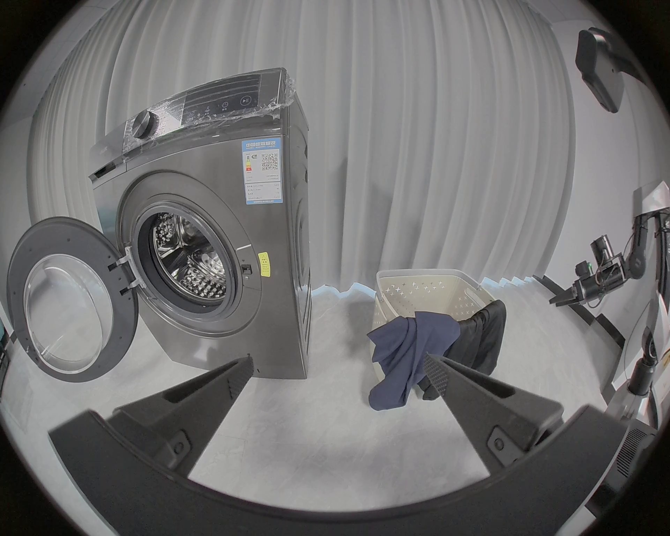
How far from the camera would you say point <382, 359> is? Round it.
44 centimeters.
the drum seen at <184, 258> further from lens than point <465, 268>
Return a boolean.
False
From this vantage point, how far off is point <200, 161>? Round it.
25 centimeters.
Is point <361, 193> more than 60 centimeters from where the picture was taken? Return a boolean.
True
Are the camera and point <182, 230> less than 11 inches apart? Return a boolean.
False
